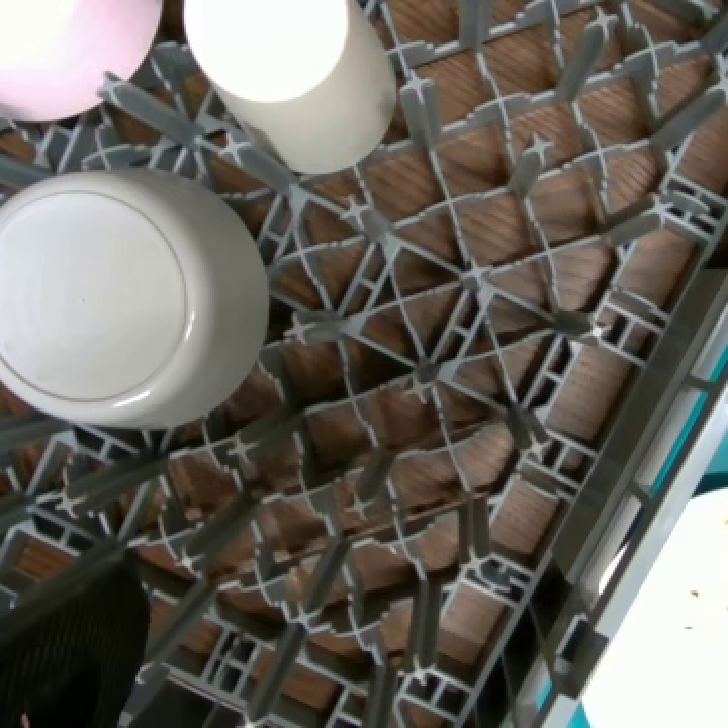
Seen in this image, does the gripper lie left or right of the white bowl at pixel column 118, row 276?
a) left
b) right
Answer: b) right
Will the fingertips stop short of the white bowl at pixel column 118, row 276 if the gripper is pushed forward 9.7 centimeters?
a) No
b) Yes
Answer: b) Yes
